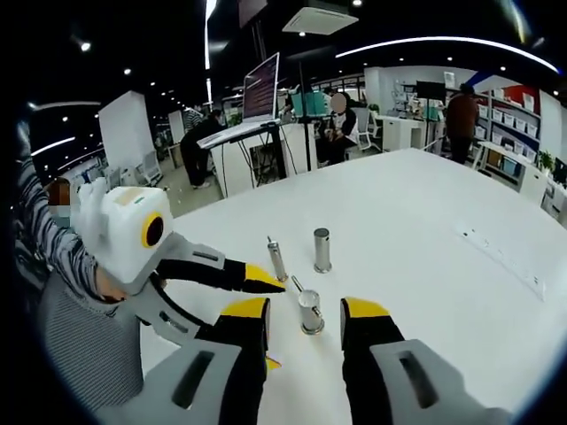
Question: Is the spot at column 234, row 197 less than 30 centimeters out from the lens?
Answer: Nope.

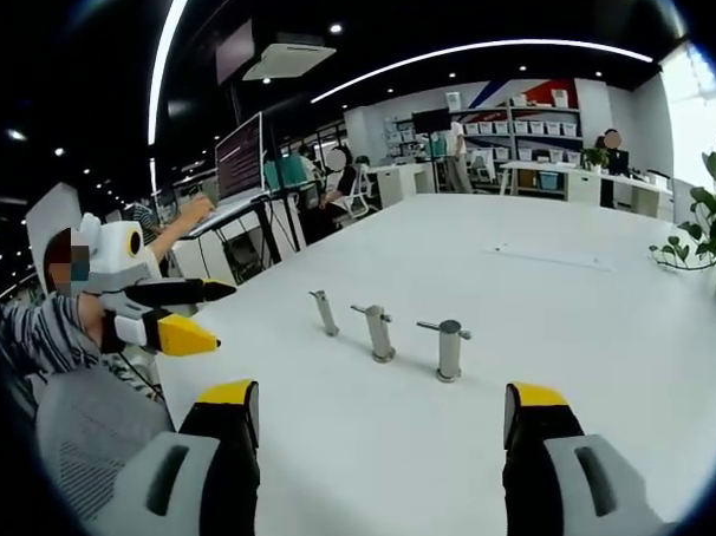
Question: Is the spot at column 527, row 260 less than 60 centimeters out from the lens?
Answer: Yep.

